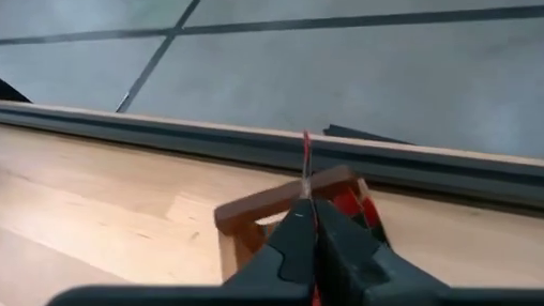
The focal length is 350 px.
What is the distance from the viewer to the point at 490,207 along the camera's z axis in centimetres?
18.6

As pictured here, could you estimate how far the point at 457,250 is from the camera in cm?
18.1

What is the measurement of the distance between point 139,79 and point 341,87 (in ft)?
4.075

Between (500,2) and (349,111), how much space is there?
82.9 centimetres

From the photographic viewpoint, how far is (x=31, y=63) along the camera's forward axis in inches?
107.58

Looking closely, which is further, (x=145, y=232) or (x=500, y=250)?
(x=145, y=232)

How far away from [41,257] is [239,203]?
203 mm

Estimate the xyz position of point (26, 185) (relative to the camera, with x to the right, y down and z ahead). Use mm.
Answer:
(-238, 32, 336)

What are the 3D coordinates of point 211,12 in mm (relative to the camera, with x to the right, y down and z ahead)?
(-389, -904, 2276)

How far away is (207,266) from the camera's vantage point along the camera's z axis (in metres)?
0.223

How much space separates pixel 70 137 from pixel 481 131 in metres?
1.225

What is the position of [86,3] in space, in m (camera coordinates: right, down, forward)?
(-1.622, -1.302, 3.092)

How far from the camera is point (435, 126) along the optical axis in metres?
1.236

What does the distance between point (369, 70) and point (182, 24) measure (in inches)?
54.51

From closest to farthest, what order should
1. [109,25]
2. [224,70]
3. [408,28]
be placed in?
[408,28] → [224,70] → [109,25]

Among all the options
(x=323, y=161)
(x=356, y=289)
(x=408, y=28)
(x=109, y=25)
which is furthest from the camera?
(x=109, y=25)

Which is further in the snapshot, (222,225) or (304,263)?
(222,225)

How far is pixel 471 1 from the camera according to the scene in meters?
1.559

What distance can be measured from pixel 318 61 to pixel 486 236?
61.20 inches

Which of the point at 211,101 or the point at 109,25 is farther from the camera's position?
the point at 109,25

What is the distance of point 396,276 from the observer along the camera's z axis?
0.062 metres

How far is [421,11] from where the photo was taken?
163.1cm

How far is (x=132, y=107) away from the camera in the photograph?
194.0cm
